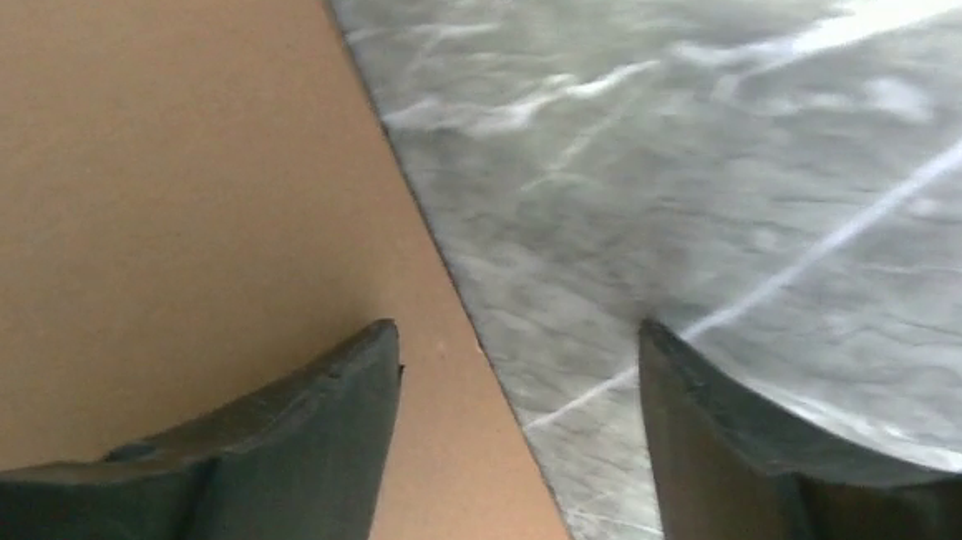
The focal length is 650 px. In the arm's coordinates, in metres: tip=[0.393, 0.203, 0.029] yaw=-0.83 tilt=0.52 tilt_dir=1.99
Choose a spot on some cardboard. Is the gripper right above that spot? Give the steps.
Cardboard: at (208, 219)
Spot straight below the gripper: (547, 296)
Error right in the image ~ -0.041 m
Error up in the image ~ 0.043 m
Image right, in the arm's axes = (cos(yaw), sin(yaw)) = (cos(-0.83), sin(-0.83)) = (0.675, -0.738)
Image up, in the arm's axes = (-sin(yaw), cos(yaw)) = (0.738, 0.675)
Move = error right * image right + error up * image up = -0.041 * (0.675, -0.738) + 0.043 * (0.738, 0.675) = (0.004, 0.059) m
New position = tip + move = (0.393, 0.203) + (0.004, 0.059) = (0.397, 0.262) m
Distance to move = sqrt(0.004**2 + 0.059**2) = 0.059 m
Lined up (within 0.02 m)? 0.059 >= 0.02, so no
